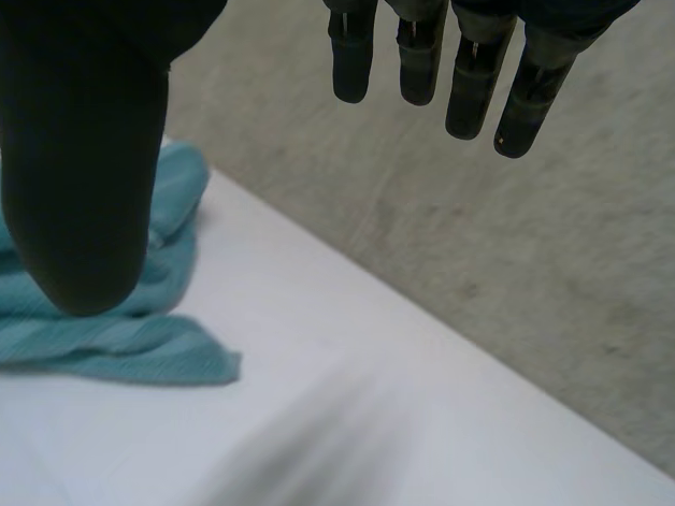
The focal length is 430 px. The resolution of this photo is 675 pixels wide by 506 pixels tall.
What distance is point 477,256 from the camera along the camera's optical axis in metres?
0.651

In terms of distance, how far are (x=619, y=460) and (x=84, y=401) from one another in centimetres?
64.7

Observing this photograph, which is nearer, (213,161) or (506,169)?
(506,169)

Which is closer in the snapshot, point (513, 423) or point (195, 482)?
point (195, 482)

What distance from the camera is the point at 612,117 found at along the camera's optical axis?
54.2 centimetres

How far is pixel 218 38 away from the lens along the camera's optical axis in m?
0.821

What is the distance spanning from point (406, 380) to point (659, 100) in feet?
1.530

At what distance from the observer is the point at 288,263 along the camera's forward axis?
66.0 cm

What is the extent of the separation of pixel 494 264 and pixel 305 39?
0.496 meters

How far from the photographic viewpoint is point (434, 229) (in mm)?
677

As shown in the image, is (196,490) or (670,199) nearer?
(196,490)

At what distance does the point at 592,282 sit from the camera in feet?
1.911

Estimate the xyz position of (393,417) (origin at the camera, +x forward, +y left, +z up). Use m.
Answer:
(0.478, -0.064, -0.186)

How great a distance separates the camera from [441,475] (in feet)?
1.434

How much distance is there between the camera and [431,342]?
63.1cm

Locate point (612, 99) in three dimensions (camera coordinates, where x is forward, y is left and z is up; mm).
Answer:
(538, -352, 197)

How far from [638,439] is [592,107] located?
46.1 cm
